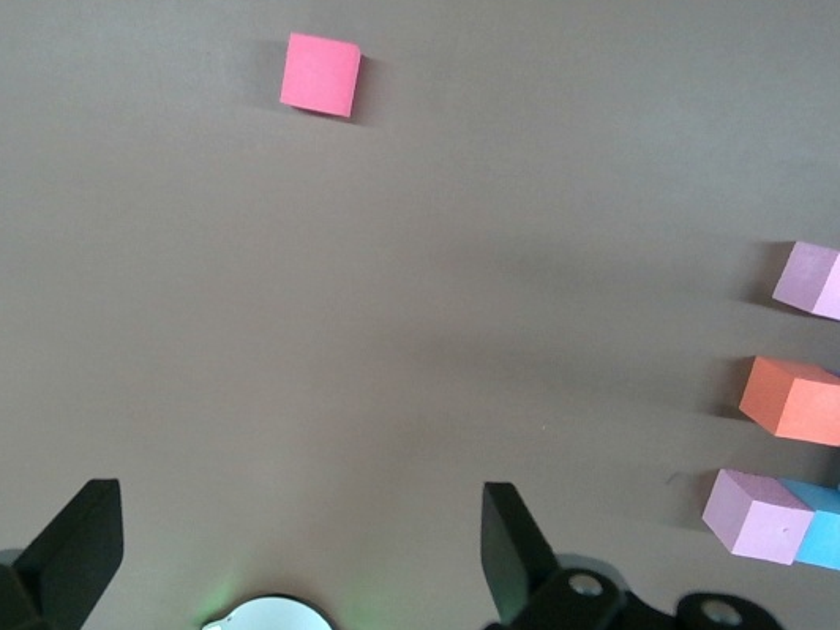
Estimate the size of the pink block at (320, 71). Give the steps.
True size ~ 6.1 cm
Edge pixels: (313, 109), (327, 38)
Size in the image = sqrt((327 - 313)**2 + (109 - 38)**2) = 72 px
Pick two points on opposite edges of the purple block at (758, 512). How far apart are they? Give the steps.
True size ~ 8.5 cm
Edge pixels: (743, 554), (772, 478)
Size in the image = sqrt((772 - 743)**2 + (554 - 478)**2) = 81 px
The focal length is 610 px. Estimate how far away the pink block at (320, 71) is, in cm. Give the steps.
Distance from the camera = focal length * true size / size in the image = 610 * 6.1 / 72 = 51.7 cm
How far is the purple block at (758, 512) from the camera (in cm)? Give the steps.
Distance from the camera = focal length * true size / size in the image = 610 * 8.5 / 81 = 64.0 cm
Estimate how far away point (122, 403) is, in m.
0.686
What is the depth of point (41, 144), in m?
0.625
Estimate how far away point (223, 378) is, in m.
0.670
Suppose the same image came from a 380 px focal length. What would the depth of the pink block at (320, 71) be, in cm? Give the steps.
Distance from the camera = focal length * true size / size in the image = 380 * 6.1 / 72 = 32.2 cm
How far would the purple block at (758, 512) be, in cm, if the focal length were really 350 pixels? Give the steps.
Distance from the camera = focal length * true size / size in the image = 350 * 8.5 / 81 = 36.7 cm
